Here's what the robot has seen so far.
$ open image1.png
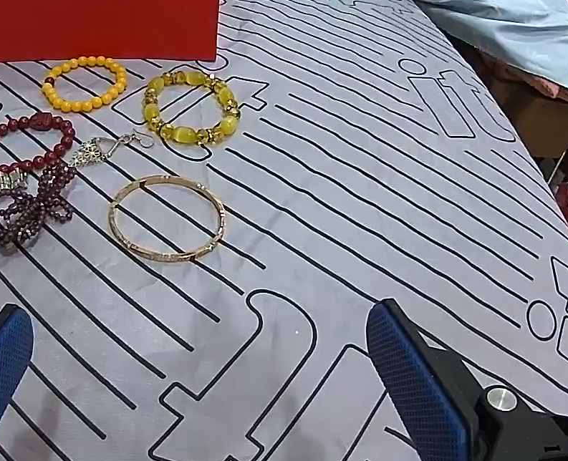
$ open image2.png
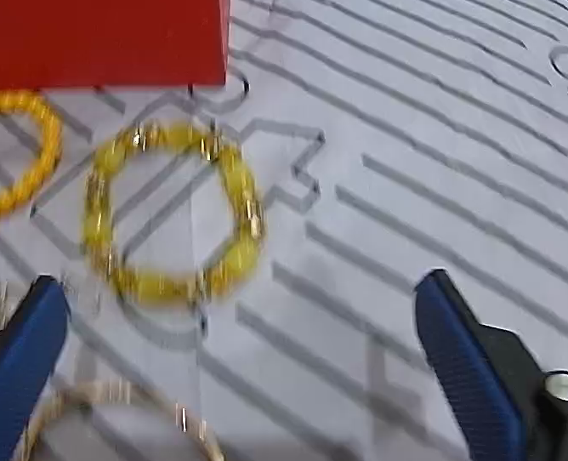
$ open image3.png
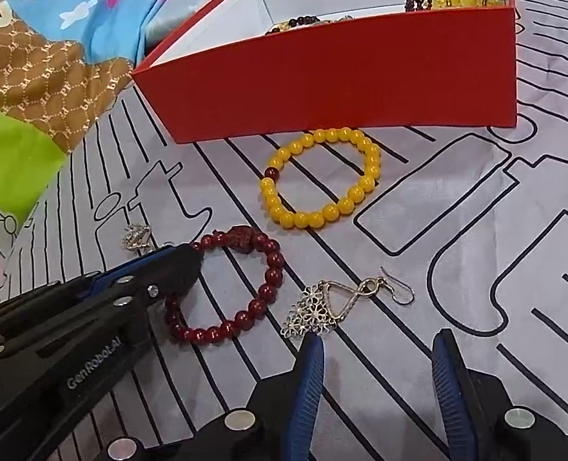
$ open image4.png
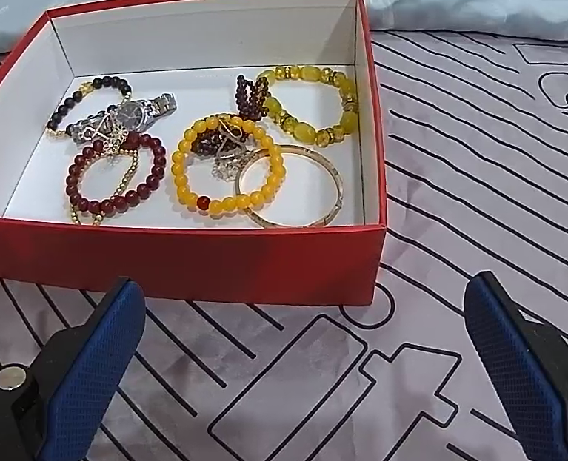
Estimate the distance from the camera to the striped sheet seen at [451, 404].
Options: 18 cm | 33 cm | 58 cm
18 cm
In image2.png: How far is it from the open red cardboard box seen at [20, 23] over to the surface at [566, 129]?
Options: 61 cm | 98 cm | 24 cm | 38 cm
24 cm
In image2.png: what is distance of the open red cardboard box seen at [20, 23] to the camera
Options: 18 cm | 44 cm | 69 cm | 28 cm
18 cm
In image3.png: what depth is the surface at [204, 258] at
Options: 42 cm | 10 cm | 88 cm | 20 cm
20 cm
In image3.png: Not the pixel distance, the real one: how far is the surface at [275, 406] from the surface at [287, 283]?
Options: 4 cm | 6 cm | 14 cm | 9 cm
9 cm
